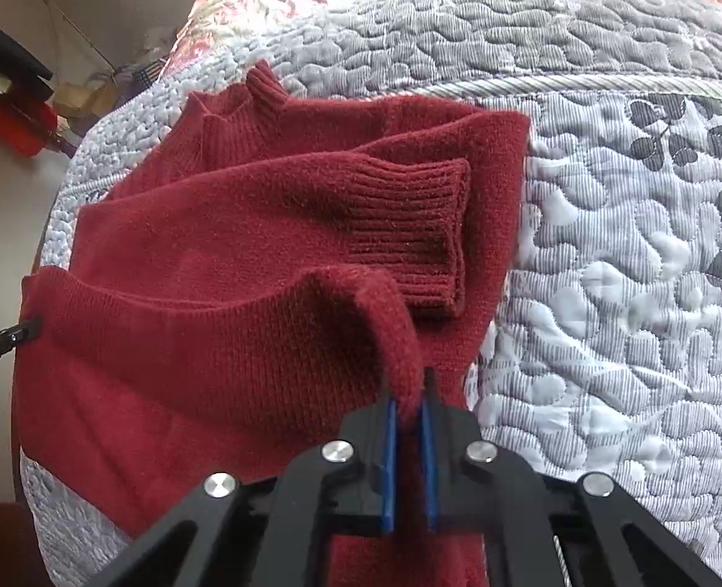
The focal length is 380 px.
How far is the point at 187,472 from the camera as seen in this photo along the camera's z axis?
186 mm

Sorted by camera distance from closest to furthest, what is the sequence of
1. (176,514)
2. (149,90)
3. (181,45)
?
(176,514)
(149,90)
(181,45)

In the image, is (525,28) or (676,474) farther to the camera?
(525,28)

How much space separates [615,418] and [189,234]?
1.012 ft

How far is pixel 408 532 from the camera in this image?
0.103 metres

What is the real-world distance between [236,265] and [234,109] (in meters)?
0.147

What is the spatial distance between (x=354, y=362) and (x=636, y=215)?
0.497 ft

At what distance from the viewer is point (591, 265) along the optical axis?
15.7 cm

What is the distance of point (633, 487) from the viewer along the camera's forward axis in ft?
0.423

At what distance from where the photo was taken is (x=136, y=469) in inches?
7.98

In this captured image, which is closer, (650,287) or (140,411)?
(650,287)

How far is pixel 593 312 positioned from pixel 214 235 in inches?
9.85

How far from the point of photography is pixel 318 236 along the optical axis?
22.0cm

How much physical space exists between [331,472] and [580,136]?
0.656ft

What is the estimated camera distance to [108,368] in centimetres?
23.3

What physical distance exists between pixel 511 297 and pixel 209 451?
181 mm

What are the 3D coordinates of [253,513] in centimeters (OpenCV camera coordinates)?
(-2.3, 4.4, 6.5)

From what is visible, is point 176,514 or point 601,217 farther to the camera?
point 601,217

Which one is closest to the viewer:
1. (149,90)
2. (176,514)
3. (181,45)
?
(176,514)

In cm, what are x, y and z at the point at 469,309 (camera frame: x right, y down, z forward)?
(5.1, 0.7, 17.2)

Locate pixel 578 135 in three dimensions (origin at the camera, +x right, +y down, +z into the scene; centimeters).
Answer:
(11.7, -8.8, 16.9)

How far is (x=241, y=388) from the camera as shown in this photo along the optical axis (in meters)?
0.170

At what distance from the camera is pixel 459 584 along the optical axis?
0.096m
